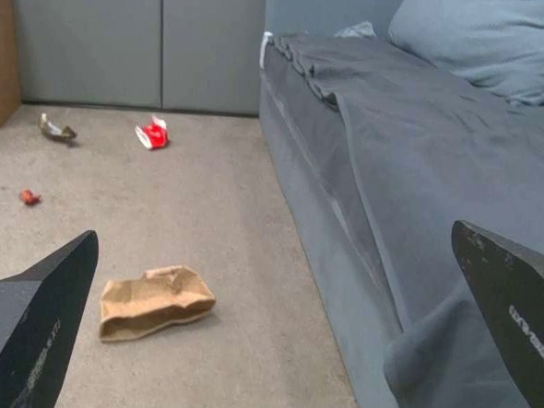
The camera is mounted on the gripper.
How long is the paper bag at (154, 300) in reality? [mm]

203 mm

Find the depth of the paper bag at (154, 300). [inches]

33.1 in

